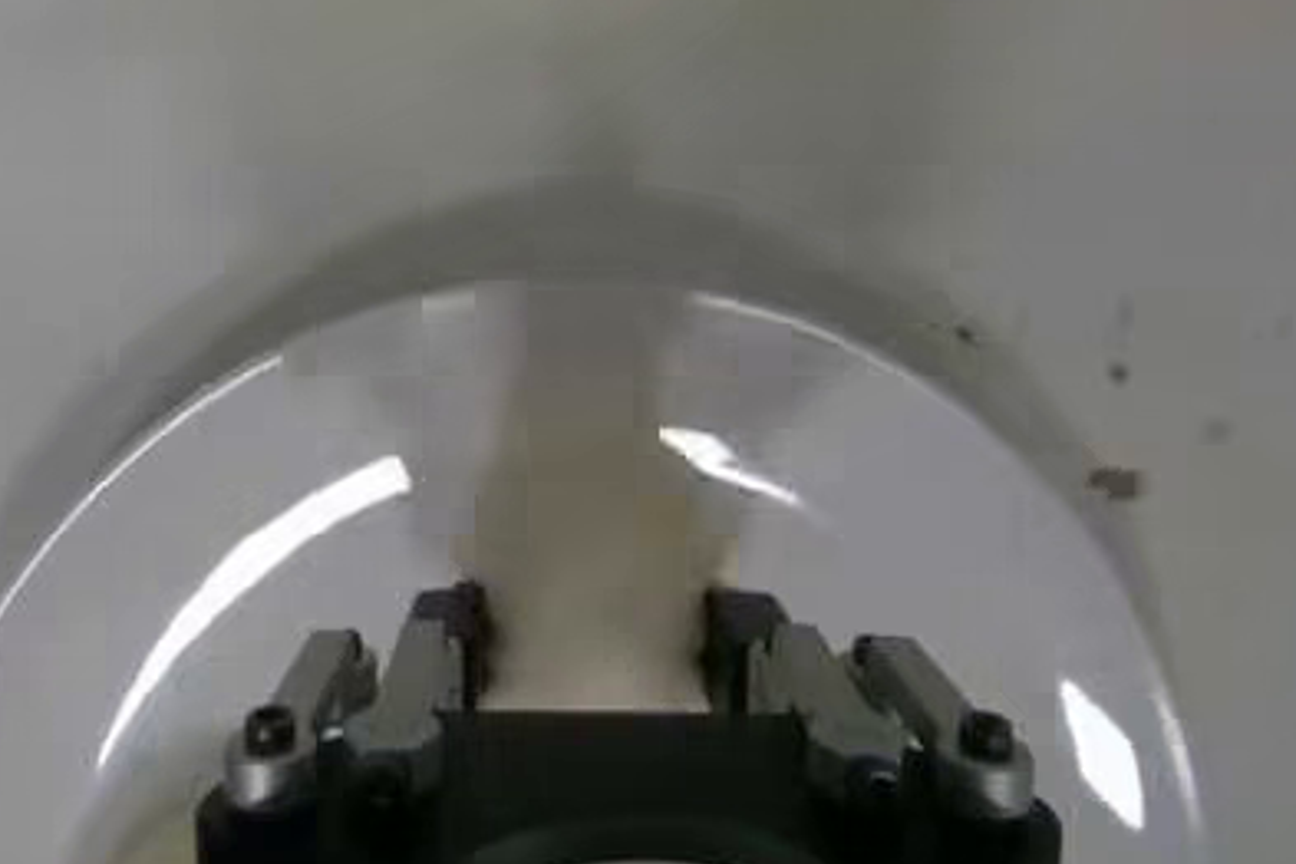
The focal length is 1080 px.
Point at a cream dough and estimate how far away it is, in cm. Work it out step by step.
Location: (591, 568)
Endpoints: (476, 499), (704, 499)
Size in pixels = 704 - 476 = 228 px
Physical size ~ 5.8 cm
Distance = focal length * physical size / size in pixels = 1080 * 5.8 / 228 = 27.5 cm
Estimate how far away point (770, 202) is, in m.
0.286
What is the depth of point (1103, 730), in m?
0.284
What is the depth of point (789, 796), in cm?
14.9
